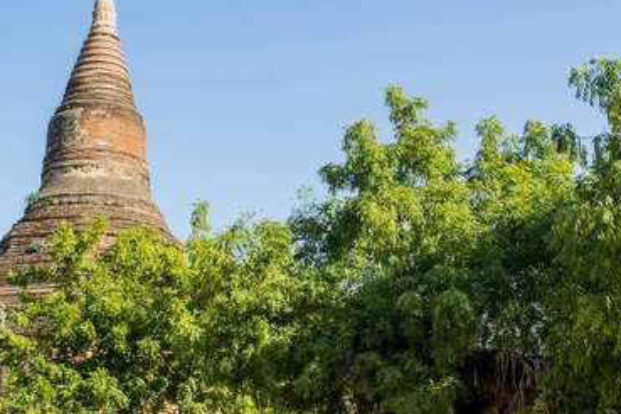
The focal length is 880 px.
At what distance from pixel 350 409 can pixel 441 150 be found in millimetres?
4389

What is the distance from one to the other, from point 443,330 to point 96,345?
10.3 meters

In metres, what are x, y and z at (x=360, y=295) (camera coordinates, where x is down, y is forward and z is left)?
(1.11, 11.06, -0.63)

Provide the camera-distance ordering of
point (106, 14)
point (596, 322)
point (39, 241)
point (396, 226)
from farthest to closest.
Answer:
point (106, 14) → point (39, 241) → point (396, 226) → point (596, 322)

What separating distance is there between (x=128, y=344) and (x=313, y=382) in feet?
27.9

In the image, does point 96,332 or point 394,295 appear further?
point 96,332

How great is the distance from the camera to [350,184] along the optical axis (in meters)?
13.3

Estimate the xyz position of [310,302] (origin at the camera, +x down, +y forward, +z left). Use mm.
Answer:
(1270, 11724, 1)

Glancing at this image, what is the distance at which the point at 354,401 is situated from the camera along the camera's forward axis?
492 inches

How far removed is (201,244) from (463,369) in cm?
684

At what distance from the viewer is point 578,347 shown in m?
8.29

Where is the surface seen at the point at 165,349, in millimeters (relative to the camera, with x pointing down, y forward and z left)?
(2981, 18257, 3035)

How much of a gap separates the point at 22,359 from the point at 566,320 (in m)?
13.1

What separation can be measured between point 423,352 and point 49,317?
10.2 metres

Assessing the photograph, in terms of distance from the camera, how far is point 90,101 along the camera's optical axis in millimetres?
32821

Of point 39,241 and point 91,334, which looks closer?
point 91,334

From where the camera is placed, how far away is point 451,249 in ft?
34.9

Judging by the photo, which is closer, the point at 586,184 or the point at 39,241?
the point at 586,184

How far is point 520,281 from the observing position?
417 inches

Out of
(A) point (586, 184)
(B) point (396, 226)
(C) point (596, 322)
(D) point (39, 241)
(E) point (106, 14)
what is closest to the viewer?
(C) point (596, 322)

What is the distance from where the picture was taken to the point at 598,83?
11191 millimetres

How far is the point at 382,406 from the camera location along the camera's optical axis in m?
11.8

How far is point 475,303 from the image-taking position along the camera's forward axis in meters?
9.88
